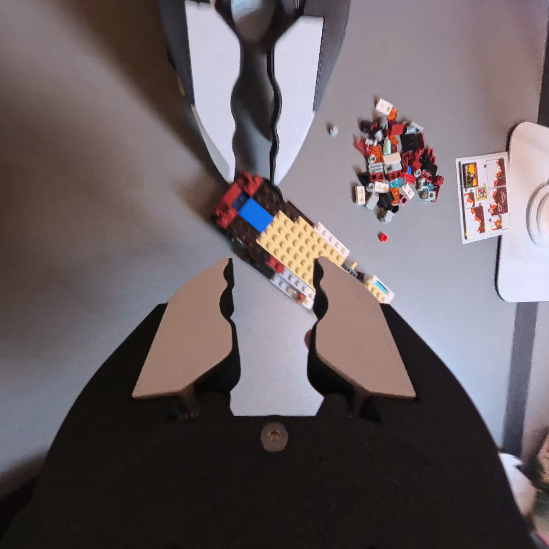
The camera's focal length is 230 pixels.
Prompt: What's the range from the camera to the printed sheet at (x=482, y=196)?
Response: 0.276 metres

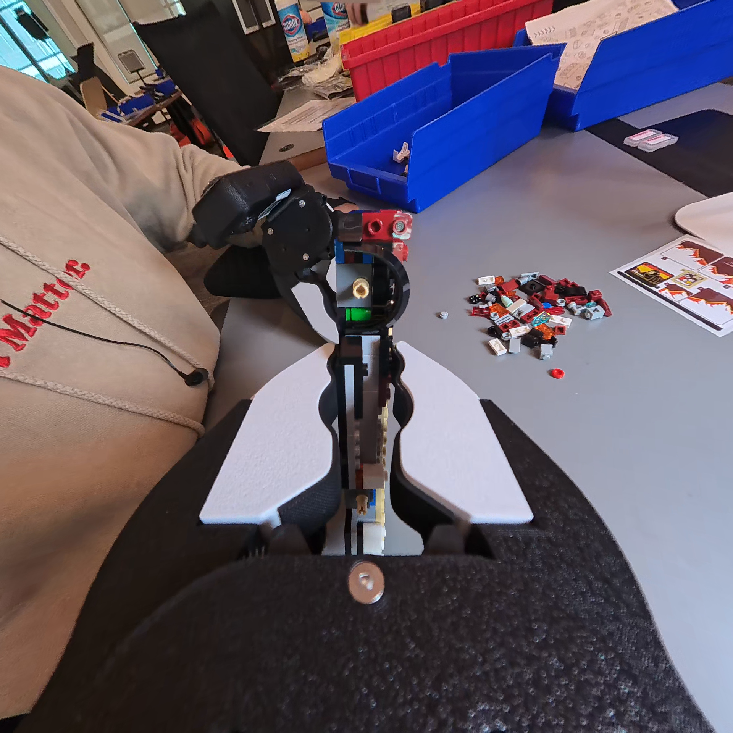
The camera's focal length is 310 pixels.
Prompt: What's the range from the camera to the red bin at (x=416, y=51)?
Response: 0.606 metres

